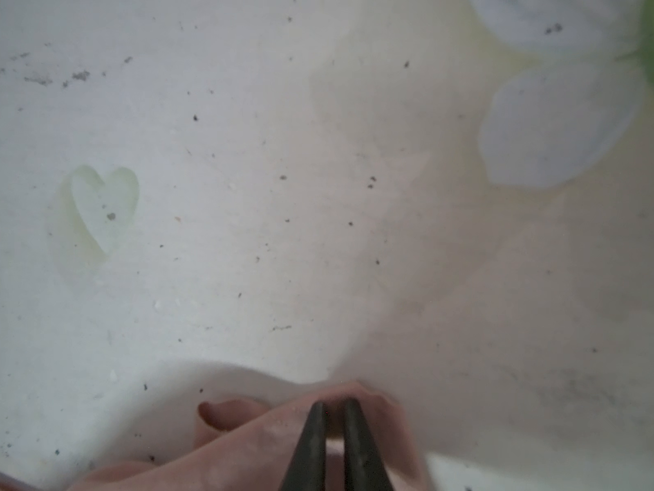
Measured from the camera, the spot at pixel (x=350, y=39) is 0.09 m away.
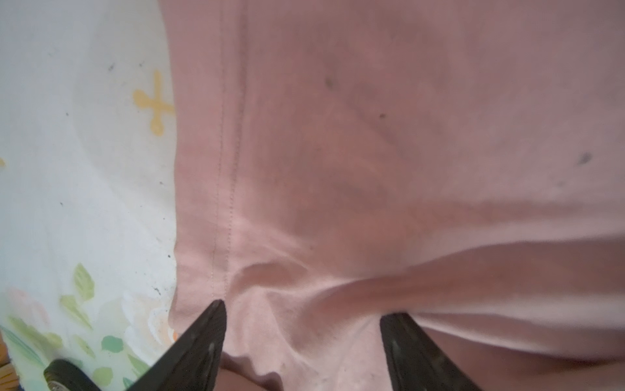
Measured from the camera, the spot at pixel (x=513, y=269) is 0.08 m away.
